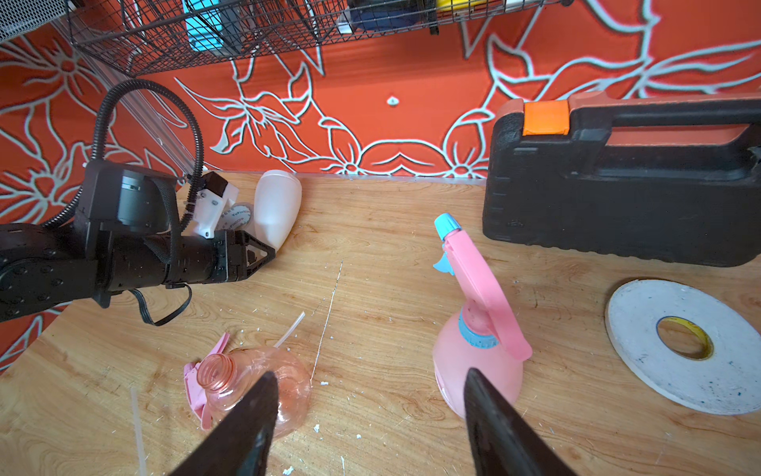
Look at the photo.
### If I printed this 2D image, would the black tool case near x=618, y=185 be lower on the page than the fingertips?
No.

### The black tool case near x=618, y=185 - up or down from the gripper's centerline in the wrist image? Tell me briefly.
Needs to go up.

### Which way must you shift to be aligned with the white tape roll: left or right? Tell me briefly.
Going by the photo, right.

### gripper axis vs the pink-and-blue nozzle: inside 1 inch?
No

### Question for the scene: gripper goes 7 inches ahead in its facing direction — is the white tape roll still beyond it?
No

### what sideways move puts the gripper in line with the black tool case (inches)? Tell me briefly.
9.0 inches to the right, more or less.

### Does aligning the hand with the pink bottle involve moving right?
Yes

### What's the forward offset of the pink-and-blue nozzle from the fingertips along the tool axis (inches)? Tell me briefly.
2.8 inches ahead.

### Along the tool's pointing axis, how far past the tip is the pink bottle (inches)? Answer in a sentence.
I'd say 3.5 inches.

